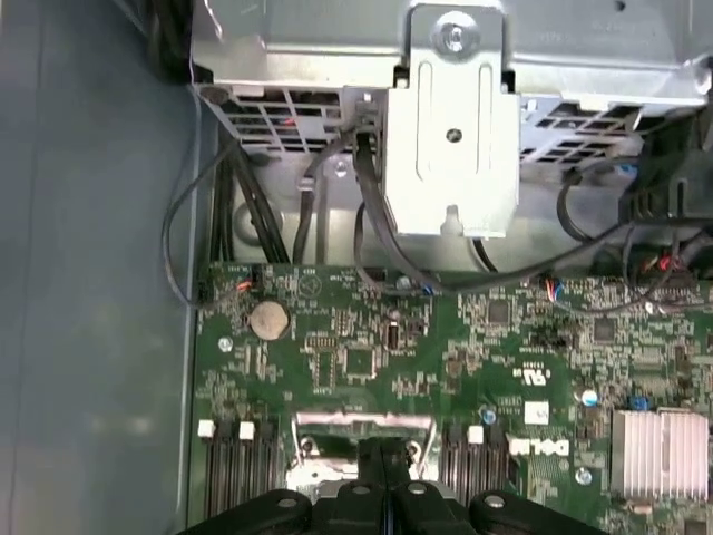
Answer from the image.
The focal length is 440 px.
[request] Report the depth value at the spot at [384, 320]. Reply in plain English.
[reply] About 238 millimeters from the camera.
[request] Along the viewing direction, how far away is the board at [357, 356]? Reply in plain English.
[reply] I'd estimate 237 millimeters.
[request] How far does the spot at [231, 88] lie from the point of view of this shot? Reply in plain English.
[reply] The camera is 166 millimeters from the spot at [231, 88].
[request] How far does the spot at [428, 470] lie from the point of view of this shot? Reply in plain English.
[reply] 232 millimeters, roughly.
